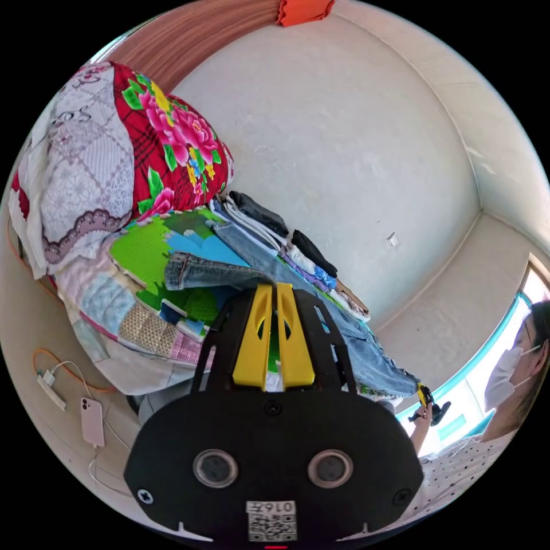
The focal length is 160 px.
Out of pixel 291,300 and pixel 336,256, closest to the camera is pixel 291,300.
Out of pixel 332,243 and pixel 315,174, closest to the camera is pixel 315,174.
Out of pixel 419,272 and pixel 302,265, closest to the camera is pixel 302,265.
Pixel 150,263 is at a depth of 226mm.
